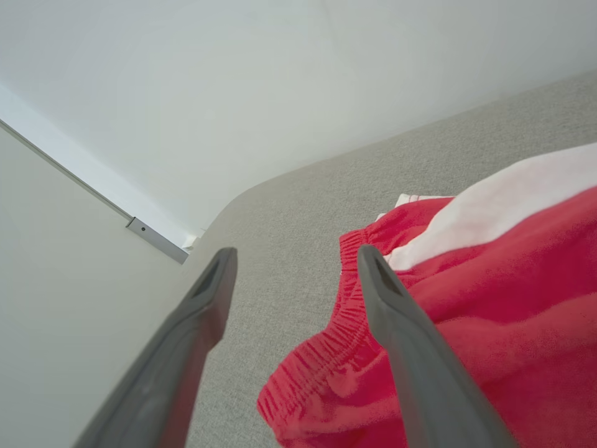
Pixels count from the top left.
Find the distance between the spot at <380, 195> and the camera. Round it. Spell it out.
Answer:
eleven inches
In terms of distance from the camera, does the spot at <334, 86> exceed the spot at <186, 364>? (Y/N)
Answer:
Y
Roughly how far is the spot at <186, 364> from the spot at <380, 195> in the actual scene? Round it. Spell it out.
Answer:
nine inches
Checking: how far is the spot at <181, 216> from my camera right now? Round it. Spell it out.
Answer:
thirty-seven inches
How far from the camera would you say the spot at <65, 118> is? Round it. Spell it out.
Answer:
thirty-two inches
